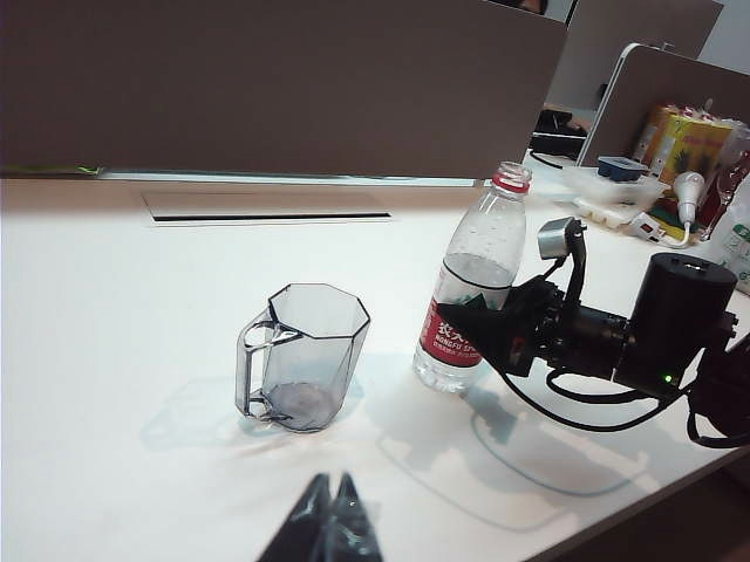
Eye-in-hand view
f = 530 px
Operator: To slide the mug at [316, 324] away from the bottle at [485, 248], which way do I push it, right or left, from the camera's view?
A) left
B) right
Robot: A) left
Operator: If a plate must go to the left of both the bottle at [485, 248] and the mug at [316, 324] in the image, which one must it go beside, the bottle at [485, 248] or the mug at [316, 324]?
A) the mug
B) the bottle
Robot: A) the mug
